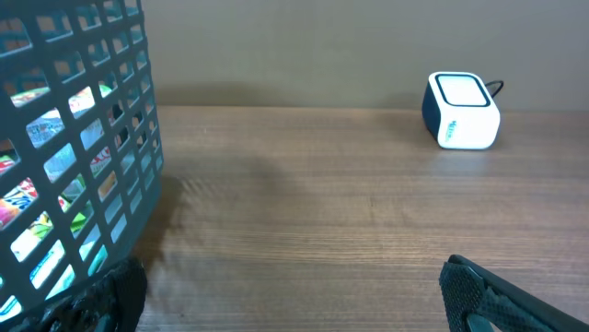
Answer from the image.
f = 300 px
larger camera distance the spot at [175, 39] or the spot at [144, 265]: The spot at [175, 39].
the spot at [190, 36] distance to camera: 54 cm.
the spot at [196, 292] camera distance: 26 cm.
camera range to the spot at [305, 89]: 59 cm.
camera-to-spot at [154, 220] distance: 33 cm.
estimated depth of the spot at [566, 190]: 39 cm.
